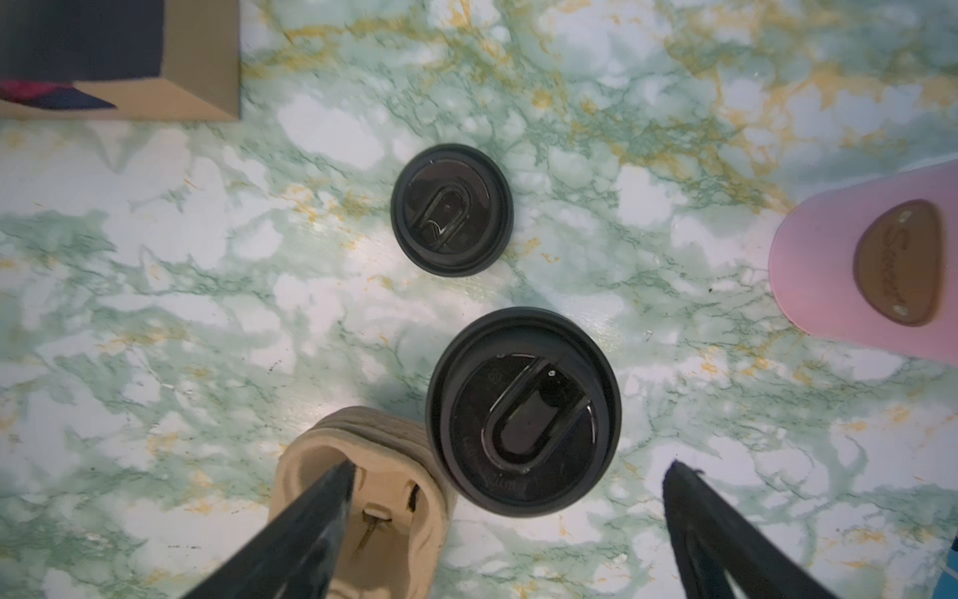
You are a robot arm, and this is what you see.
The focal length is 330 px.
I need to point straight at the pink cup at <809, 259>. How much left/right, how much up/down? Reply in plain English.
To point right at the pink cup at <809, 259>, I need to shift 205 mm right and 7 mm up.
To get my fingers lined up with the cardboard cup carrier at <383, 441>, which way and how far do I move sideways? Reply in plain English.
The side offset from the fingertips to the cardboard cup carrier at <383, 441> works out to 68 mm left.
fingertips to the round black plastic lid at <523, 409> under 30 mm?
no
How far must the end effector move forward until its tips are level with the cardboard cup carrier at <383, 441>? Reply in plain English.
Depth-wise, along the approach, the cardboard cup carrier at <383, 441> lies in front of the fingers by 76 mm.
